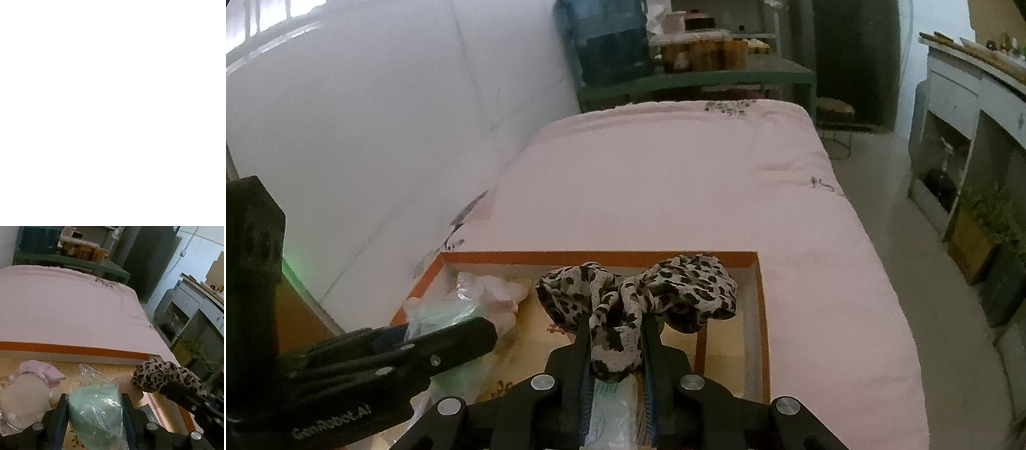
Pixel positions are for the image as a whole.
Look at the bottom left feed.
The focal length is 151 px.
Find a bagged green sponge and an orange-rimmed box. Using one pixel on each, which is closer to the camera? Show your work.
Bagged green sponge: pixel (95, 420), depth ≈ 9.5 cm
Orange-rimmed box: pixel (58, 348), depth ≈ 19.6 cm
Compare the depths: 9.5 < 19.6
Closer: bagged green sponge
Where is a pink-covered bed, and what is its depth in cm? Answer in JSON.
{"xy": [60, 315], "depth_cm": 30.6}
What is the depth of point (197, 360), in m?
1.089
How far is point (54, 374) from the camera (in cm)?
16.2
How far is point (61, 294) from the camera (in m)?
0.368
